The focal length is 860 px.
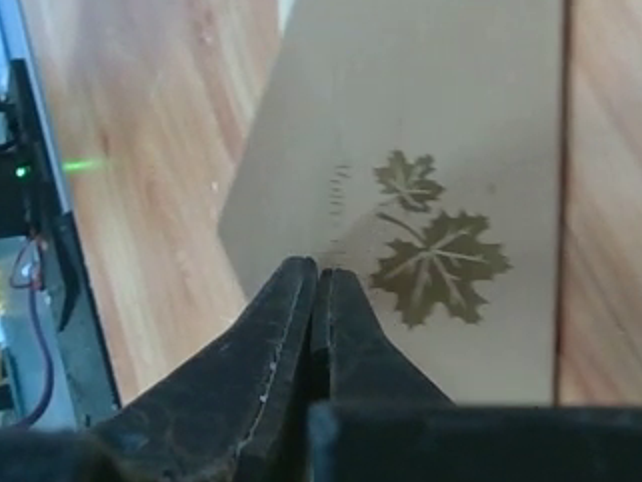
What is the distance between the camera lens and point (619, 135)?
133 mm

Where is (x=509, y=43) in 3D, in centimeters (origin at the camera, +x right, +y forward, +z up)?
(3.4, 15.3, 3.6)

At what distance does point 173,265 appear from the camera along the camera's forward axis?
1.206 ft

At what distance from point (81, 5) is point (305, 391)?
0.403 meters

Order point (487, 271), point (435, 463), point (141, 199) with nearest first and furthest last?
point (435, 463)
point (487, 271)
point (141, 199)

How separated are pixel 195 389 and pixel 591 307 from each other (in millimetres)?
81

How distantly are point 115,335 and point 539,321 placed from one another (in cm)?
37.2

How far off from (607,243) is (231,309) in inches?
7.43

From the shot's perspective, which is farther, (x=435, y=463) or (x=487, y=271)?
(x=487, y=271)

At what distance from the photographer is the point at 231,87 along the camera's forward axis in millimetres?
277

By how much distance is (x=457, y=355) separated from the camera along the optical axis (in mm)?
177

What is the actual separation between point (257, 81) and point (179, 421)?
190 millimetres

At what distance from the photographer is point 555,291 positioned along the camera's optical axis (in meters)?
0.153

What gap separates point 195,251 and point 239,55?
0.096 meters

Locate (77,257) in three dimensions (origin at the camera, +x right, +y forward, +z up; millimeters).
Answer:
(-157, 564, -9)

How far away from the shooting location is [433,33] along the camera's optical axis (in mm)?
178

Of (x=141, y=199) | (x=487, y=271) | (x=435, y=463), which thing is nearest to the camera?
(x=435, y=463)

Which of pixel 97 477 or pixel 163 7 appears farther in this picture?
pixel 163 7

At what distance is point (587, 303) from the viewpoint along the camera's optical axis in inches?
5.76

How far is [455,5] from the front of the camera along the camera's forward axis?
0.557 feet

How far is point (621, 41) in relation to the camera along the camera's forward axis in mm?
129

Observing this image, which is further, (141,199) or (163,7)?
(141,199)

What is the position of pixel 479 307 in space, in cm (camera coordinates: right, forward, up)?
(3.2, 17.1, -1.3)
